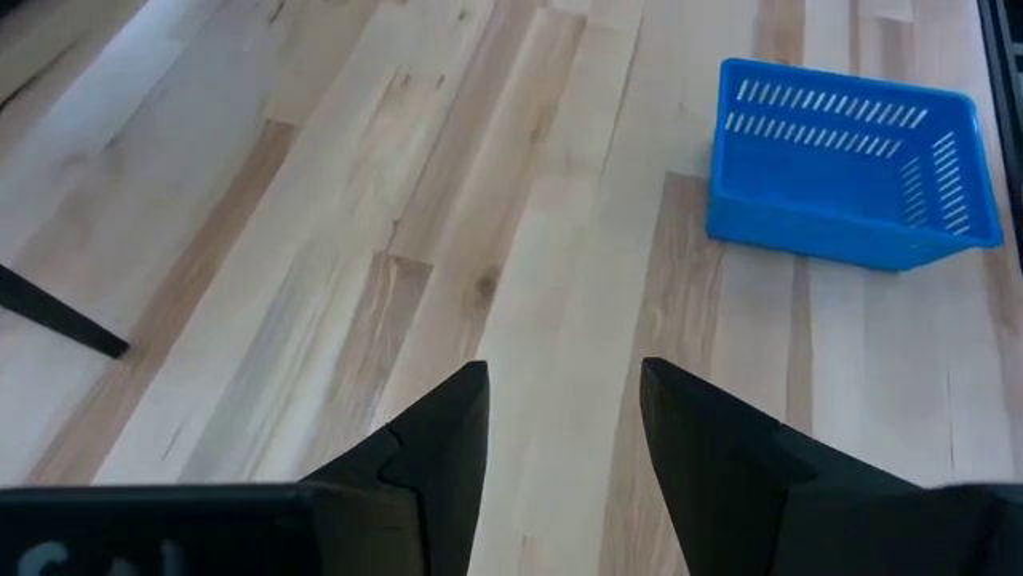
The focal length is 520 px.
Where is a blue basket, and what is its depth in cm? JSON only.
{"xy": [851, 181], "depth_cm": 36.2}
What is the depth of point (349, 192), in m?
0.357
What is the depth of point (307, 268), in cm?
33.1
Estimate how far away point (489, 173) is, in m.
0.365
